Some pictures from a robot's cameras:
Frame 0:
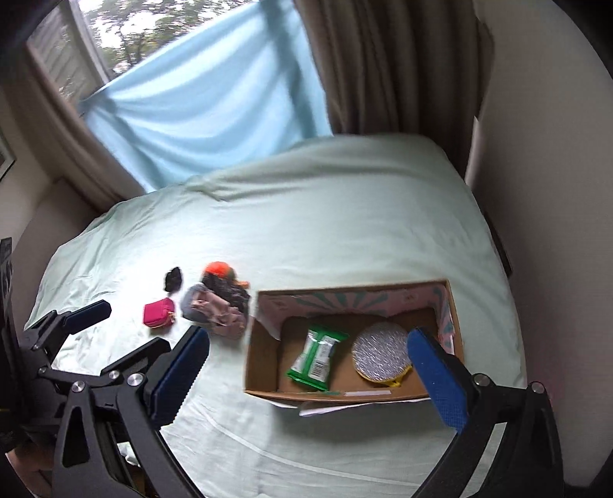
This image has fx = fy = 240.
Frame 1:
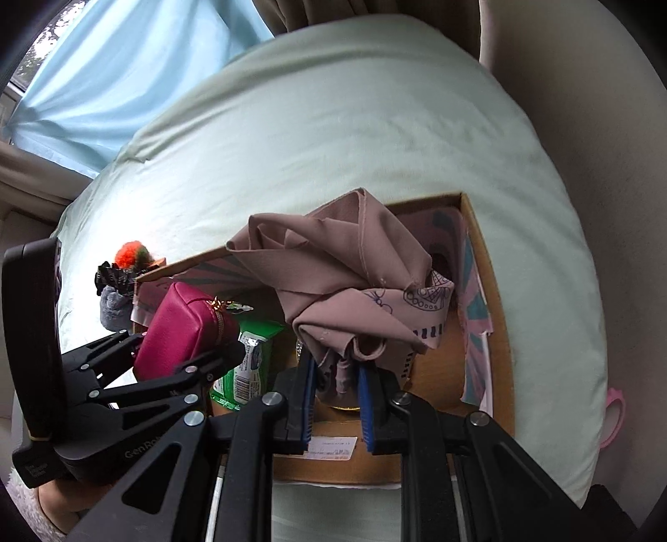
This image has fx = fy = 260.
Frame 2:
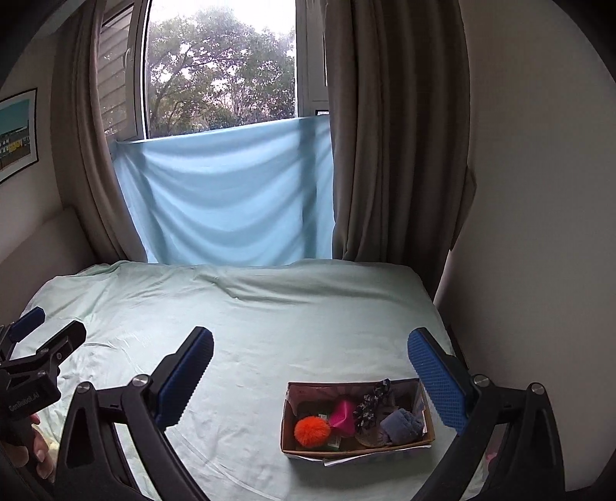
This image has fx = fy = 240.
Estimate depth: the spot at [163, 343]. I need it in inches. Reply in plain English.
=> 26.8 inches from the camera.
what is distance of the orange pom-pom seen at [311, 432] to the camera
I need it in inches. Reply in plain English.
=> Its depth is about 15.5 inches.
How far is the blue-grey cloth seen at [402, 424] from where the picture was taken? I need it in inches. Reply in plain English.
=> Approximately 15.0 inches.
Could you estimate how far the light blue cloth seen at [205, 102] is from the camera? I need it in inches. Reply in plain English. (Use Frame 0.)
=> About 32.9 inches.
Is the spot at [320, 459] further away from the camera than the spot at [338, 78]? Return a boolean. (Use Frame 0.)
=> false
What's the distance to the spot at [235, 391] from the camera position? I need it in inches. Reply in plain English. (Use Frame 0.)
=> That's 15.3 inches.
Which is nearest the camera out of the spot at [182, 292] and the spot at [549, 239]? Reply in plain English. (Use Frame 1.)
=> The spot at [182, 292] is closest.
